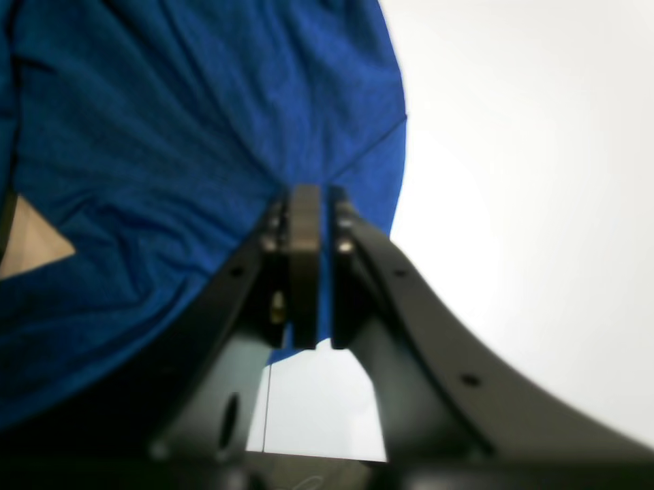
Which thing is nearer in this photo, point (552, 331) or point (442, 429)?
point (442, 429)

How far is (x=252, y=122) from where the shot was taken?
0.22 m

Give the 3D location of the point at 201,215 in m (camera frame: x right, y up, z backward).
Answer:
(-0.077, 0.018, -0.227)

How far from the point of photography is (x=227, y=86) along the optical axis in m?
0.22

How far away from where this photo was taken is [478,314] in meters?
0.25

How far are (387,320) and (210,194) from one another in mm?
180

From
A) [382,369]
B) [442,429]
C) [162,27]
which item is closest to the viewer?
[442,429]

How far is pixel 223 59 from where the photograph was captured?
0.22 metres

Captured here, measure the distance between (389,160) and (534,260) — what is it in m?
0.12

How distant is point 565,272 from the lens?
252 mm

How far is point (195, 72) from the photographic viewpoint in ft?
0.72

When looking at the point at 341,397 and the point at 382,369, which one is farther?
the point at 341,397

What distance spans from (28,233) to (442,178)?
0.26m

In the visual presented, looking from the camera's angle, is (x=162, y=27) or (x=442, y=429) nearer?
(x=442, y=429)

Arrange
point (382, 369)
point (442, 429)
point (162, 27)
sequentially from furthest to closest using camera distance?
point (162, 27) → point (382, 369) → point (442, 429)

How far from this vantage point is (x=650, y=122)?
24.5cm

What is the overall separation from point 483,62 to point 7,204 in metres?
0.30

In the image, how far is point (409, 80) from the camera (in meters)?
0.23

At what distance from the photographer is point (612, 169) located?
0.25 m

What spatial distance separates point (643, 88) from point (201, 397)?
314mm

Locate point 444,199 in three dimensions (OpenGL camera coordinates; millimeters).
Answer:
(75, 29, -241)

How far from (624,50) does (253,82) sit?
0.764ft

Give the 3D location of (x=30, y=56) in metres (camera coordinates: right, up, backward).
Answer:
(-0.173, 0.110, -0.211)
